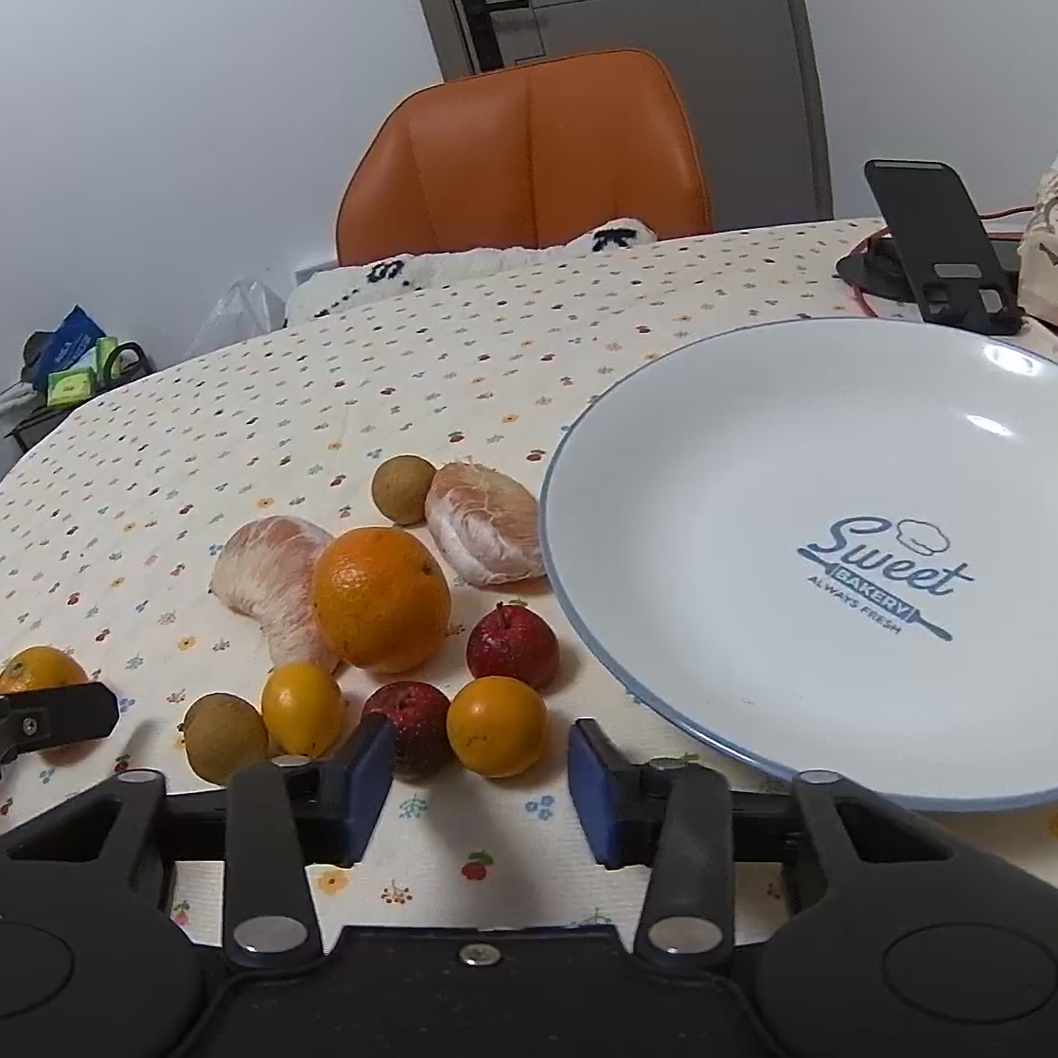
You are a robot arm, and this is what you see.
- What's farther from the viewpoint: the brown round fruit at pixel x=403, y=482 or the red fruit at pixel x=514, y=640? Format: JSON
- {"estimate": "brown round fruit"}
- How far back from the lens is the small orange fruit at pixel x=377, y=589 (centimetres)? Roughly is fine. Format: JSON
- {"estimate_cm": 19}
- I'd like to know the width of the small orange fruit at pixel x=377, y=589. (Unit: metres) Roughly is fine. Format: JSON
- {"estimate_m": 0.04}
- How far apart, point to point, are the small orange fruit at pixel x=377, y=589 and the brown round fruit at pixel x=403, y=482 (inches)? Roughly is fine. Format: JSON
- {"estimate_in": 3}
